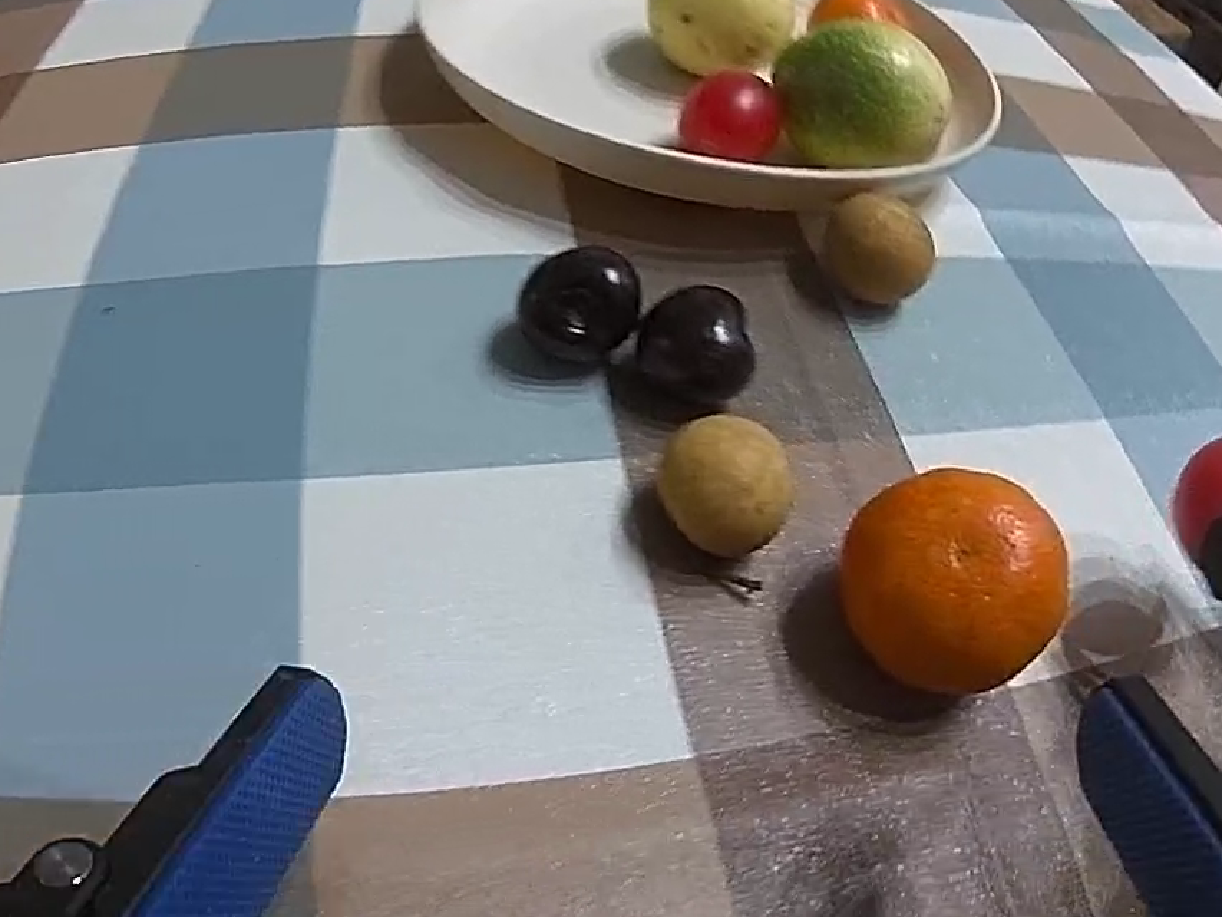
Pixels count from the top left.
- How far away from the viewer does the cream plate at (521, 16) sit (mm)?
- 287 millimetres from the camera.
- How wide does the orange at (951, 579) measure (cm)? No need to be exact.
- Maybe 4 centimetres.
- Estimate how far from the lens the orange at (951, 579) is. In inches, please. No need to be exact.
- Roughly 5 inches from the viewpoint.
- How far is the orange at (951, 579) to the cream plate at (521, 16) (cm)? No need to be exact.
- Roughly 25 centimetres in a straight line.
